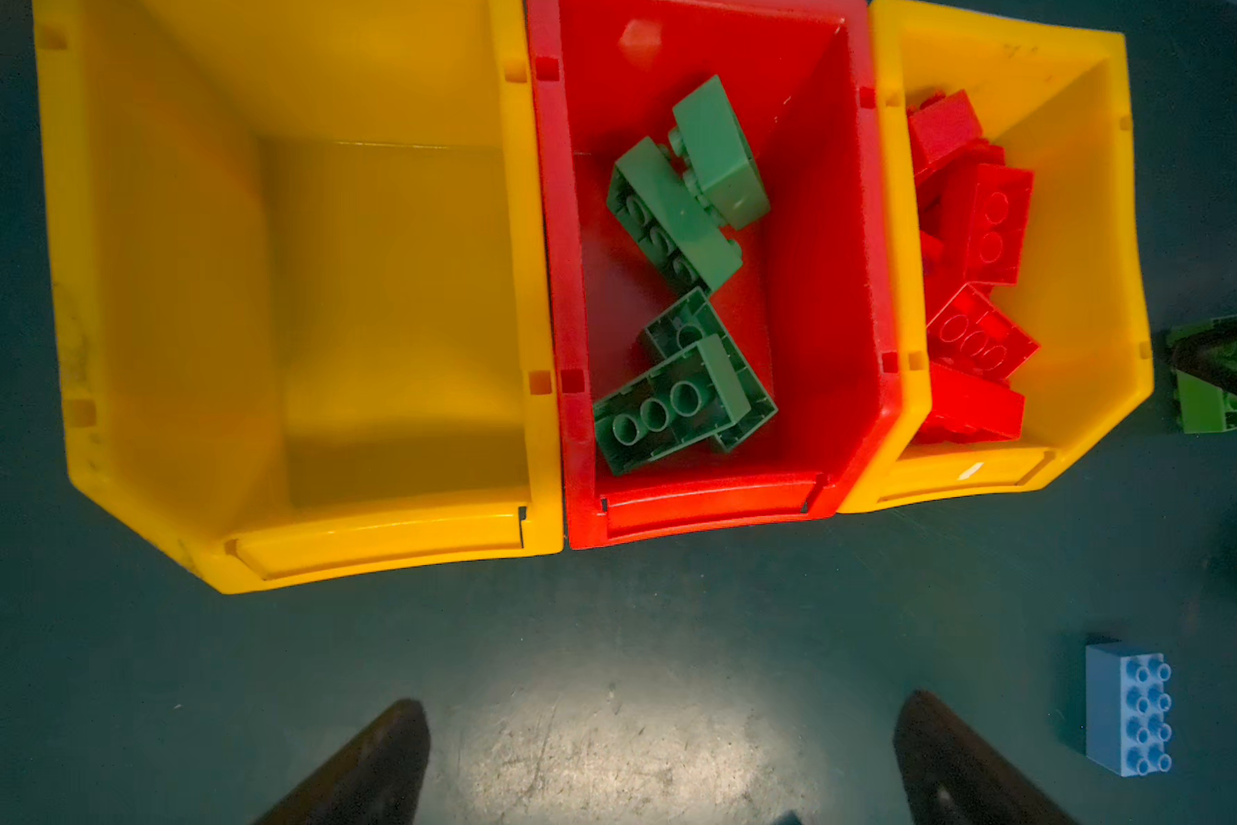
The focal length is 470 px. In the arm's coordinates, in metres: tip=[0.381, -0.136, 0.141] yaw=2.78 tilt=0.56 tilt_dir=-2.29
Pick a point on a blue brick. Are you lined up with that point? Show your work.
Blue brick: at (1126, 673)
Spot straight below the gripper: (596, 558)
Offset right in the picture ~ 0.295 m
Offset up in the picture ~ -0.069 m
Picture right, in the arm's axes = (cos(yaw), sin(yaw)) = (cos(2.78), sin(2.78)) = (-0.935, 0.354)
Picture up, in the arm's axes = (-sin(yaw), cos(yaw)) = (-0.354, -0.935)
Move = offset right * picture right + offset up * picture up = 0.295 * (-0.935, 0.354) + (-0.069) * (-0.354, -0.935) = (-0.251, 0.169) m
Goal = tip + move = (0.381, -0.136) + (-0.251, 0.169) = (0.130, 0.033) m
Distance to move = sqrt((-0.251)**2 + 0.169**2) = 0.303 m
Lined up (within 0.02 m)? 0.303 >= 0.02, so no
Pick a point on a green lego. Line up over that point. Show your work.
Green lego: at (687, 401)
Spot straight below the gripper: (596, 558)
Offset right in the picture ~ 0.031 m
Offset up in the picture ~ 0.065 m
Picture right, in the arm's axes = (cos(yaw), sin(yaw)) = (cos(2.78), sin(2.78)) = (-0.935, 0.354)
Picture up, in the arm's axes = (-sin(yaw), cos(yaw)) = (-0.354, -0.935)
Move = offset right * picture right + offset up * picture up = 0.031 * (-0.935, 0.354) + 0.065 * (-0.354, -0.935) = (-0.052, -0.050) m
Goal = tip + move = (0.381, -0.136) + (-0.052, -0.050) = (0.329, -0.186) m
Distance to move = sqrt((-0.052)**2 + (-0.050)**2) = 0.072 m
Lined up already (within 0.02 m)? 0.072 >= 0.02, so no
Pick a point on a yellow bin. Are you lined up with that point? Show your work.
Yellow bin: at (289, 146)
Spot straight below the gripper: (596, 558)
Offset right in the picture ~ -0.129 m
Offset up in the picture ~ 0.168 m
Picture right, in the arm's axes = (cos(yaw), sin(yaw)) = (cos(2.78), sin(2.78)) = (-0.935, 0.354)
Picture up, in the arm's axes = (-sin(yaw), cos(yaw)) = (-0.354, -0.935)
Move = offset right * picture right + offset up * picture up = -0.129 * (-0.935, 0.354) + 0.168 * (-0.354, -0.935) = (0.061, -0.203) m
Goal = tip + move = (0.381, -0.136) + (0.061, -0.203) = (0.442, -0.339) m
Distance to move = sqrt(0.061**2 + (-0.203)**2) = 0.212 m
Lined up (within 0.02 m)? 0.212 >= 0.02, so no
